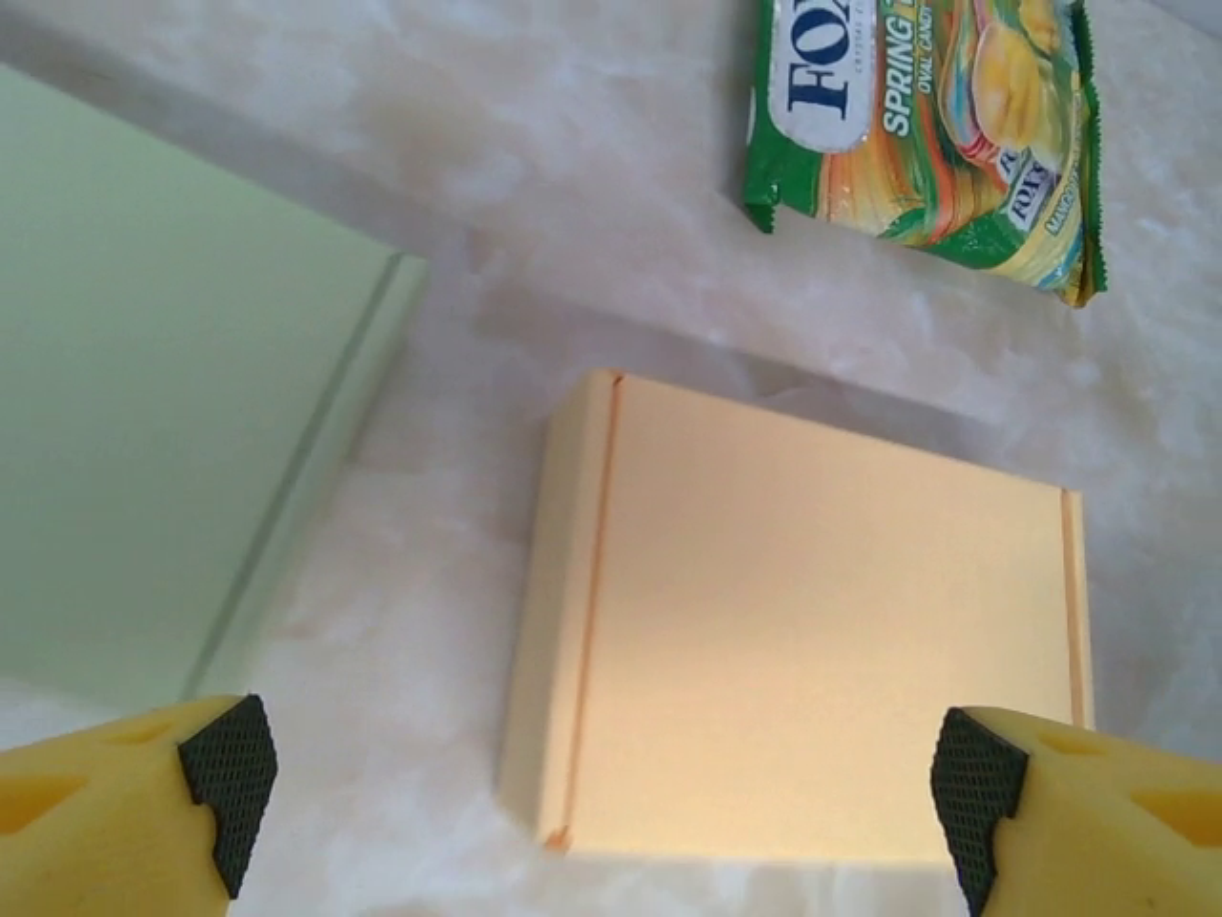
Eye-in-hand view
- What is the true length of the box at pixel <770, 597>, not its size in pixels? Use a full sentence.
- Lengthwise, the box at pixel <770, 597> comes in at around 15.3 centimetres.
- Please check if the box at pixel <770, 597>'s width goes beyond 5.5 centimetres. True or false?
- true
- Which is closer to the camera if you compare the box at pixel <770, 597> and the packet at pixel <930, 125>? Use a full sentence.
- Of the box at pixel <770, 597> and the packet at pixel <930, 125>, the shallower in depth is the box.
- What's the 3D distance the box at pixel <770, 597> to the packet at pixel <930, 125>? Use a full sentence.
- The straight-line distance between the box at pixel <770, 597> and the packet at pixel <930, 125> is 17.8 centimetres.
